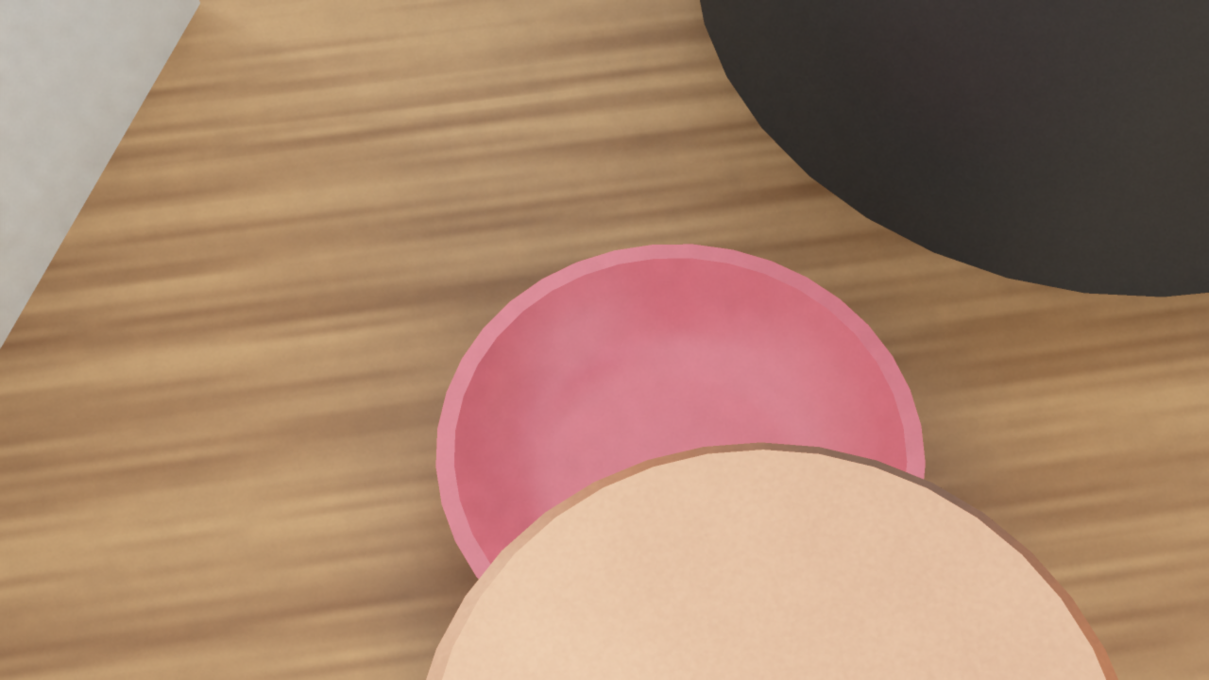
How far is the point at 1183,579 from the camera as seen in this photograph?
319 millimetres

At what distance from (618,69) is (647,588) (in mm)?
191

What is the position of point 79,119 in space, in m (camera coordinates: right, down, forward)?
(-0.097, -0.041, 0.348)

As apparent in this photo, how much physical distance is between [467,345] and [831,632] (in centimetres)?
15.3

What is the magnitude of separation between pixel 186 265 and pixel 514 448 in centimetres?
7.6

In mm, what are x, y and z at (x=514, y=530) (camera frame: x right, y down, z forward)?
(-15, 32, 315)

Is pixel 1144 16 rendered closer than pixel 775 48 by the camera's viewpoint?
Yes

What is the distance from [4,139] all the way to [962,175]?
166 millimetres

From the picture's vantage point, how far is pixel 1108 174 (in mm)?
317

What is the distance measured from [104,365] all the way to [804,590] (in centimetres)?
17.9

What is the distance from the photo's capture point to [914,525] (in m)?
0.207

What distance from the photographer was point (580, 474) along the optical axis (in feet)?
1.066

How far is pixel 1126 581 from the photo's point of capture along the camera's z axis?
31.9 centimetres

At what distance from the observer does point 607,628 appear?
0.201 metres

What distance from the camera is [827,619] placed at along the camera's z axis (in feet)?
0.662

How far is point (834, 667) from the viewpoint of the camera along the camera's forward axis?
0.653ft

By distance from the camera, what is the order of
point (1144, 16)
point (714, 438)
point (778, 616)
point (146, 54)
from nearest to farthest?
point (778, 616), point (1144, 16), point (714, 438), point (146, 54)

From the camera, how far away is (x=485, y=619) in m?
0.202

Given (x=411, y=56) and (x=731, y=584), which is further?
(x=411, y=56)

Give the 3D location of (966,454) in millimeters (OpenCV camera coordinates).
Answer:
(64, 20, 331)

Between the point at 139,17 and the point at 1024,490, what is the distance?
18.7 centimetres

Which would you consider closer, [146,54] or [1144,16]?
[1144,16]

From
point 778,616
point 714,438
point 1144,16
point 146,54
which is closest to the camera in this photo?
point 778,616
